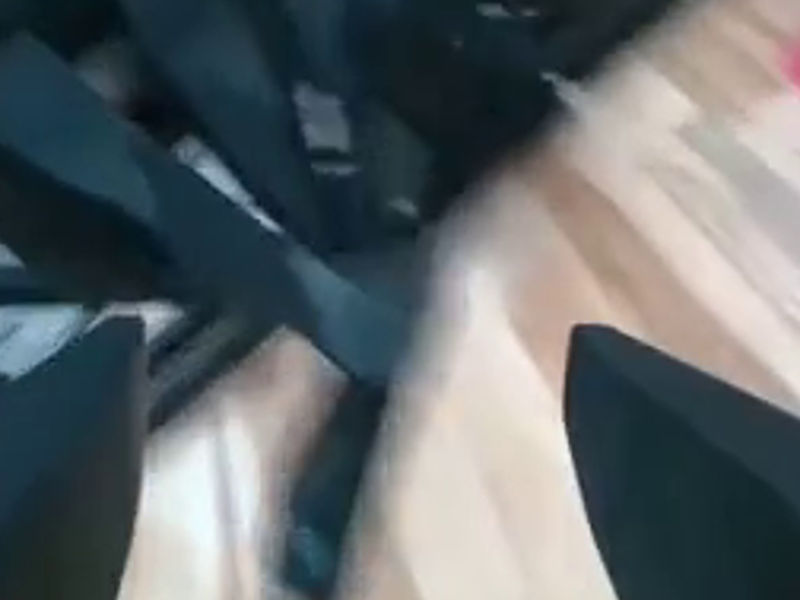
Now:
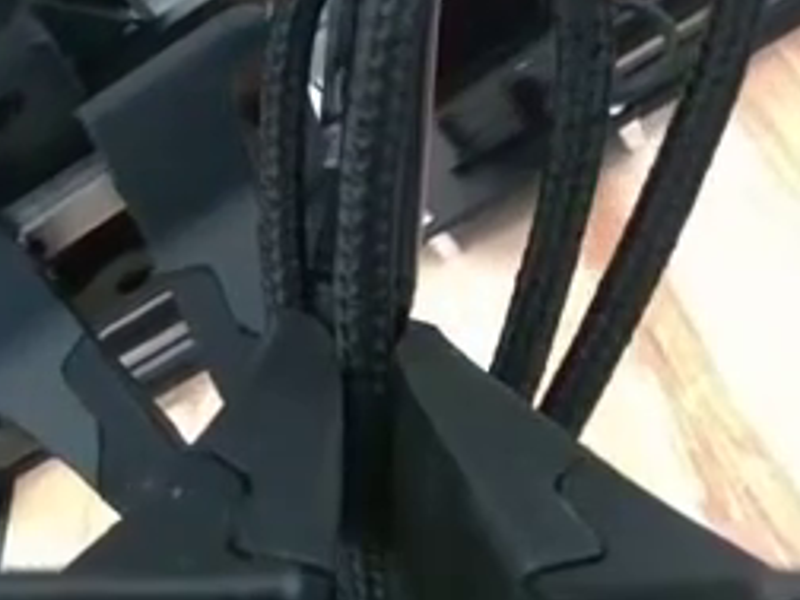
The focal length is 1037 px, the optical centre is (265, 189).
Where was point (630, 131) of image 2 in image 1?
[568, 93]
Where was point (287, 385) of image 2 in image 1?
on the gripper
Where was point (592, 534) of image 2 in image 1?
on the gripper
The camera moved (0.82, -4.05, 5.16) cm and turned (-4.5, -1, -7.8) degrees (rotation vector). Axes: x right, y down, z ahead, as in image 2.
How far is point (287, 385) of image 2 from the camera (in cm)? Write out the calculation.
In image 1: it moves with the camera, so can't triangulate
Estimated depth ~ 8.7 cm
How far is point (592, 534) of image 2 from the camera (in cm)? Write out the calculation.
In image 1: it moves with the camera, so can't triangulate
Estimated depth ~ 6.3 cm
